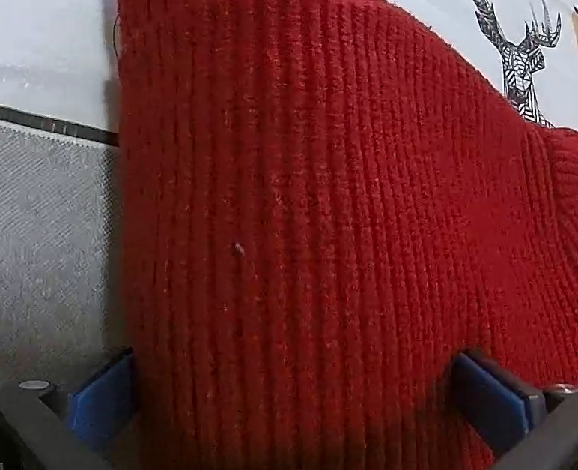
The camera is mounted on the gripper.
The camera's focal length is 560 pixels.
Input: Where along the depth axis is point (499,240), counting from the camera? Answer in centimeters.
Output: 15.9
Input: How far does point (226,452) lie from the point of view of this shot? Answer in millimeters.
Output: 117
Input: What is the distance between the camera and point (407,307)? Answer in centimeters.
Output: 12.5
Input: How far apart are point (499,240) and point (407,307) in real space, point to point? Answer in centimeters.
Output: 5.2
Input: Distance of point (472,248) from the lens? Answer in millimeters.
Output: 145
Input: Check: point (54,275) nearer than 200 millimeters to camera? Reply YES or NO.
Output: YES
